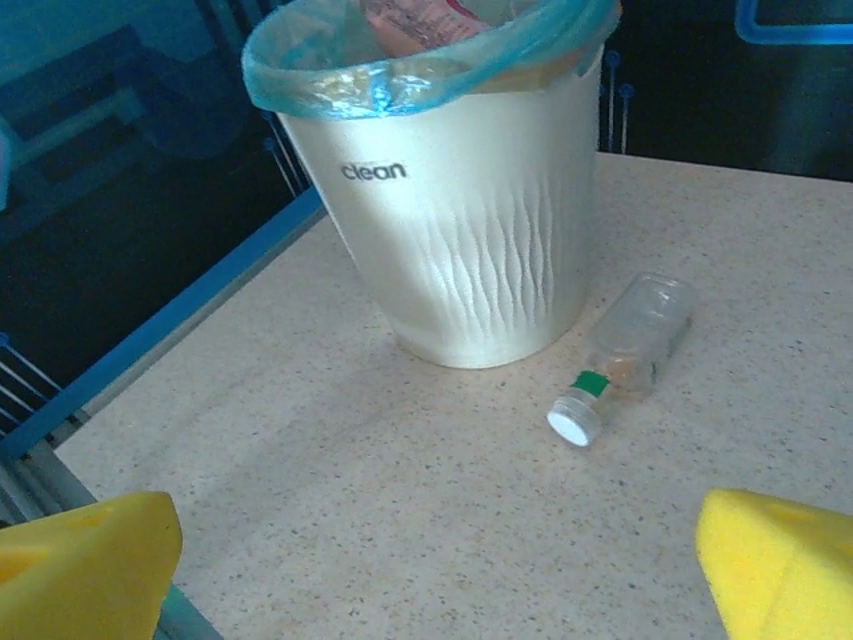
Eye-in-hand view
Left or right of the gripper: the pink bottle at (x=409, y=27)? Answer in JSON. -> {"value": "left"}
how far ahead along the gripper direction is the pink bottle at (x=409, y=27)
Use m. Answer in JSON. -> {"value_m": 0.390}
